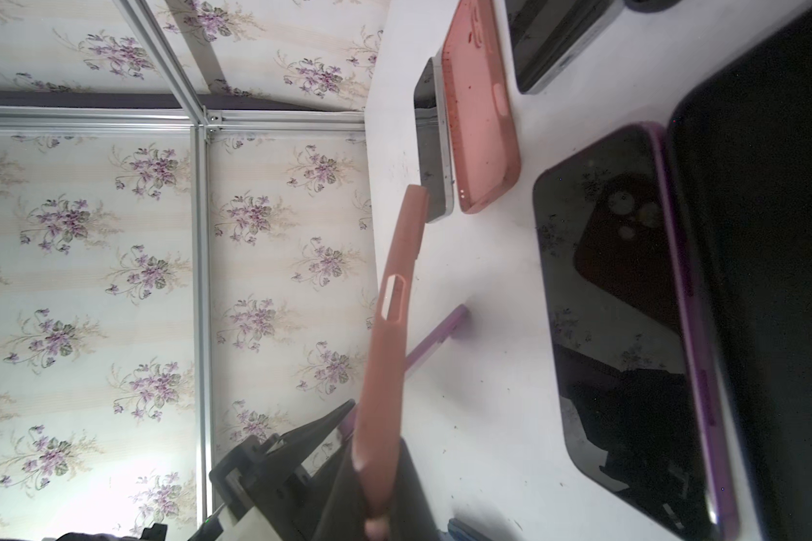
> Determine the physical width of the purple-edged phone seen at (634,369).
0.069m.
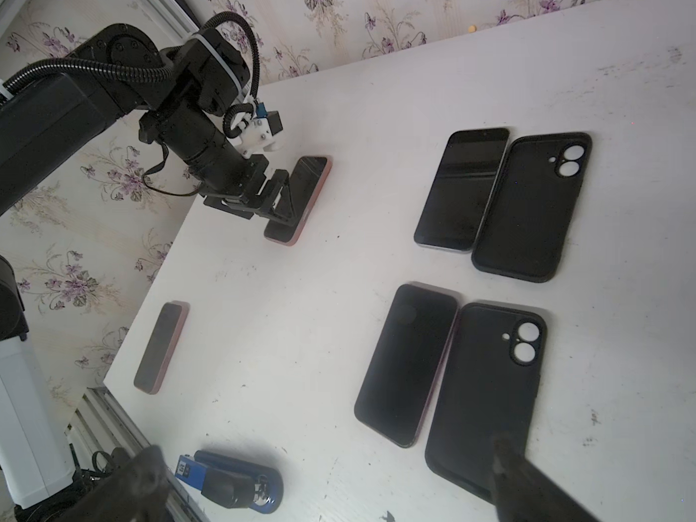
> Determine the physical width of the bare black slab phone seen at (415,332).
0.067m.
